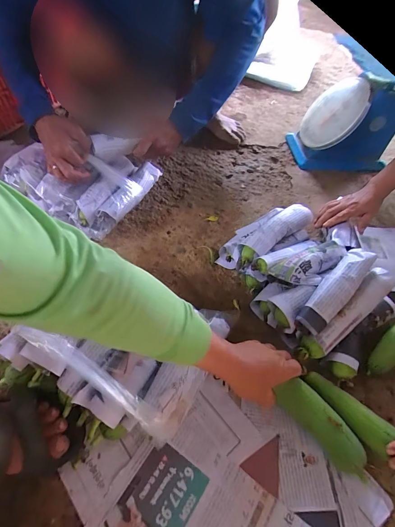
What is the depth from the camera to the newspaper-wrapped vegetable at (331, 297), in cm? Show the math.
Edge pixels: (370, 251), (305, 329)
Physical size across the view ~ 18.3 cm
Size in the image = sqrt((370 - 305)**2 + (329 - 251)**2) = 102 px
Focal length ~ 300 px
Distance = focal length * physical size / size in the image = 300 * 18.3 / 102 = 53.8 cm
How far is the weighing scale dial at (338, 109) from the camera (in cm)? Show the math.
Edge pixels: (304, 145), (368, 81)
Physical size across the view ~ 27.1 cm
Size in the image = sqrt((368 - 304)**2 + (145 - 81)**2) = 91 px
Distance = focal length * physical size / size in the image = 300 * 27.1 / 91 = 89.3 cm
